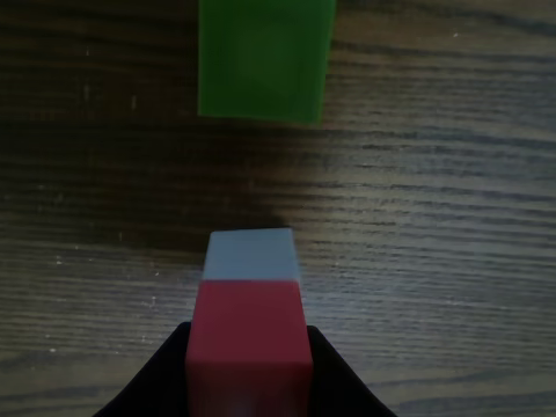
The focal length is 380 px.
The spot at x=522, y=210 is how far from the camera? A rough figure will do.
0.12m

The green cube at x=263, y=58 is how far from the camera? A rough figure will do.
0.07m

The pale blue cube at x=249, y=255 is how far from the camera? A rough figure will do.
0.11m

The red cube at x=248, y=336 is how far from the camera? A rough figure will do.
0.08m

